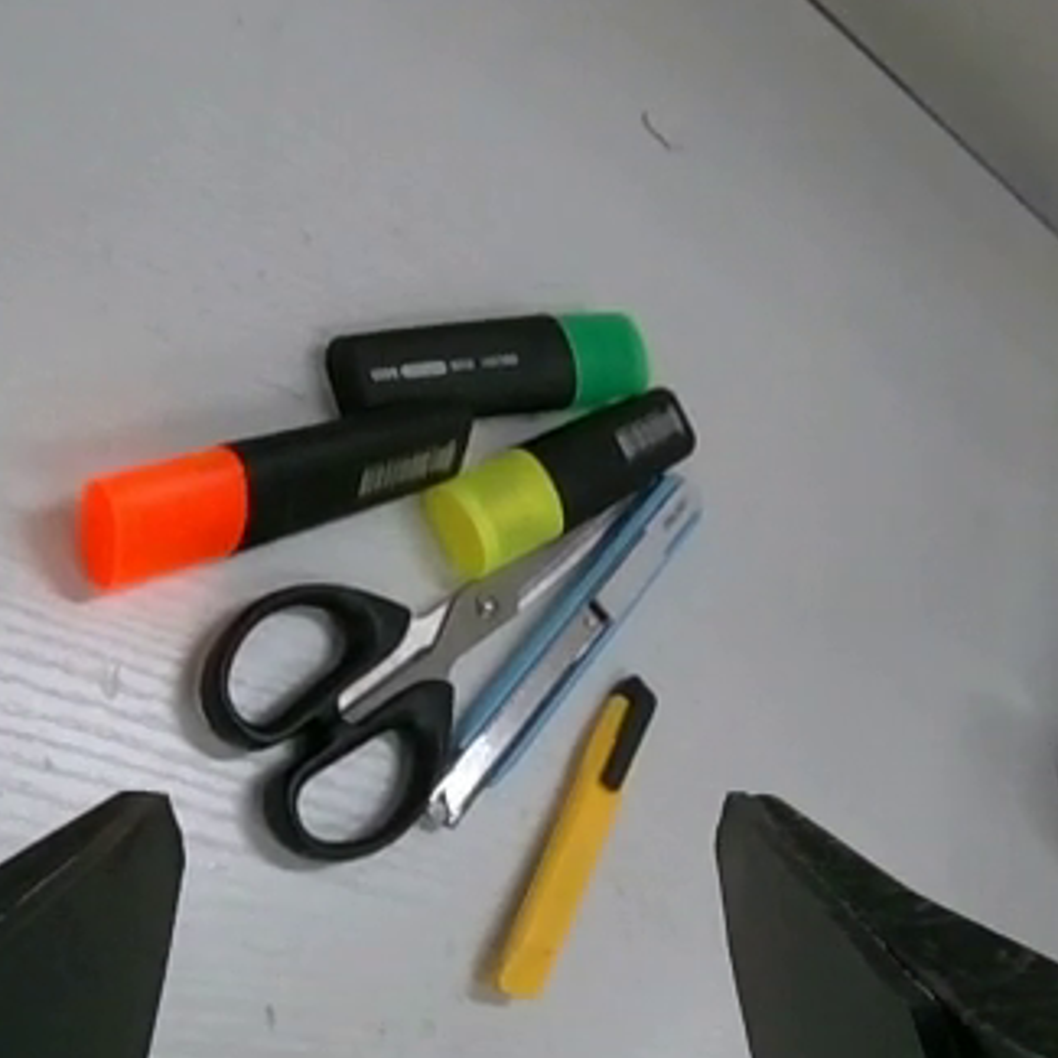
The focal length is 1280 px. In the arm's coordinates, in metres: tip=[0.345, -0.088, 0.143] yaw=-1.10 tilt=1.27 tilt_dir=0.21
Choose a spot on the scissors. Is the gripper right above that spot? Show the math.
Scissors: at (389, 685)
Spot straight below the gripper: (33, 916)
Gap right in the picture ≈ 0.080 m
Gap up in the picture ≈ 0.059 m
Picture right, in the arm's axes = (cos(yaw), sin(yaw)) = (cos(-1.10), sin(-1.10)) = (0.454, -0.891)
Picture up, in the arm's axes = (-sin(yaw), cos(yaw)) = (0.891, 0.454)
Move = gap right × picture right + gap up × picture up = 0.080 × (0.454, -0.891) + 0.059 × (0.891, 0.454) = (0.089, -0.044) m
New position = tip + move = (0.345, -0.088) + (0.089, -0.044) = (0.434, -0.132) m
Length of the move = √(0.089² + (-0.044)²) = 0.099 m
Lined up (within 0.02 m)? 0.099 ≥ 0.02, so no
